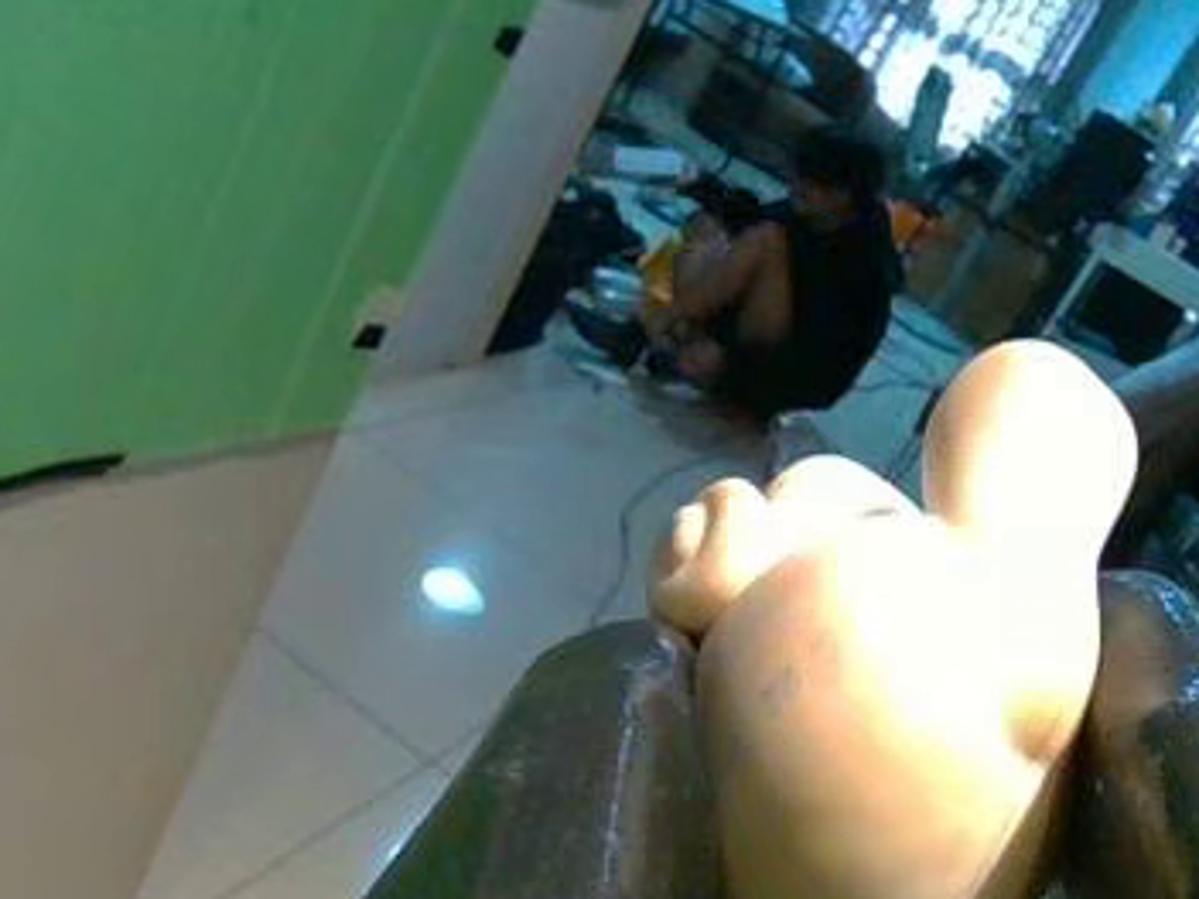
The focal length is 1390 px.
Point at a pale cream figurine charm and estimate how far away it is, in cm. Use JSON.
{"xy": [900, 661], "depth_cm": 8.2}
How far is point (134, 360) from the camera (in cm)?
64.8
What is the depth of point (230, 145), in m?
0.615
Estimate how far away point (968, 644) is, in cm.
8.3
